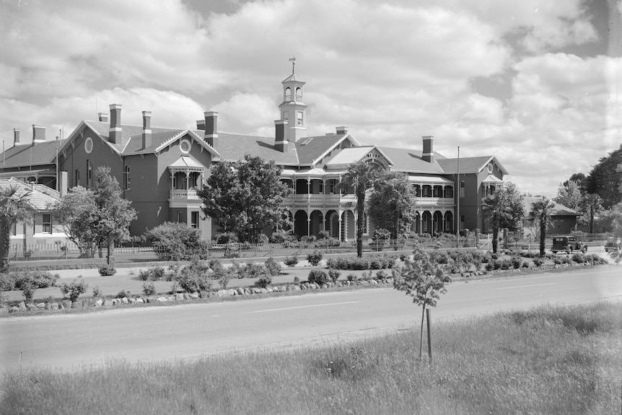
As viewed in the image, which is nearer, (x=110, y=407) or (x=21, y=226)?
(x=110, y=407)

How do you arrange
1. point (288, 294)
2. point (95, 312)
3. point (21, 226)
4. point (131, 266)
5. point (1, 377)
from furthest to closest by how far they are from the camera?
point (21, 226), point (131, 266), point (288, 294), point (95, 312), point (1, 377)

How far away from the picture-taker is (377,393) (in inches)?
378

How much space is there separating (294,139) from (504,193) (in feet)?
85.6

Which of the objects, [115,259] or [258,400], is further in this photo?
[115,259]

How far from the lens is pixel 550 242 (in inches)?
2566

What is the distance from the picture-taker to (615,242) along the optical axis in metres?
16.5

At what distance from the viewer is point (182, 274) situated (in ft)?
83.5

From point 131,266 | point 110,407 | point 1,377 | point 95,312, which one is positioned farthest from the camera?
point 131,266

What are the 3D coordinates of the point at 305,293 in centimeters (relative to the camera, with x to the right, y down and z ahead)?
(-21, 329, 2453)

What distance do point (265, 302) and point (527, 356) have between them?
1128 centimetres

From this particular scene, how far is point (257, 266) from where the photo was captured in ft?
98.8

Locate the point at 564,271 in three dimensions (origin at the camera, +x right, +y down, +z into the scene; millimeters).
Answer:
(14128, 3577, 35688)

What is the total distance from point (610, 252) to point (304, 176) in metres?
46.0

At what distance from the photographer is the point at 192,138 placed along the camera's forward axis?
55.5 m

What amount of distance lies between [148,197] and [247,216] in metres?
10.5

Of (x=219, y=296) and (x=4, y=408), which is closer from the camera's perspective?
(x=4, y=408)

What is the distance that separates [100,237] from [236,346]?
977 inches

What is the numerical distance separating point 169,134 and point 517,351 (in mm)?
46866

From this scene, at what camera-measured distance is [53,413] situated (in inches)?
340

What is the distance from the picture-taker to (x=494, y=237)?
5181cm

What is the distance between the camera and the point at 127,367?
10.8 metres

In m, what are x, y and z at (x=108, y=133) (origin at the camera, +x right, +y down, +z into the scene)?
(-18.51, -6.80, 58.59)
